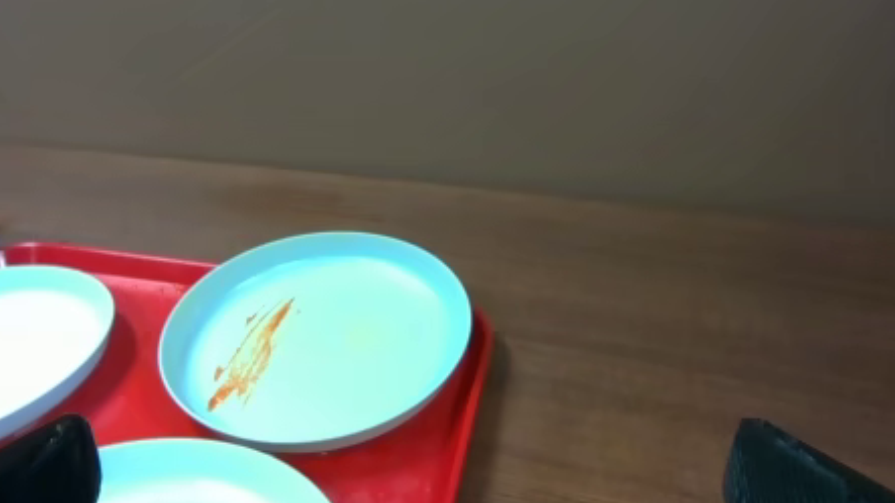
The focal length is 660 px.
To aim at the tray seen at 439,473, where should the TCP go, across and up or down? Use inches. Round it.
=> right: 0, down: 7
distance from camera to the tray seen at 439,473? Use inches. Round it. Digits only.
=> 13
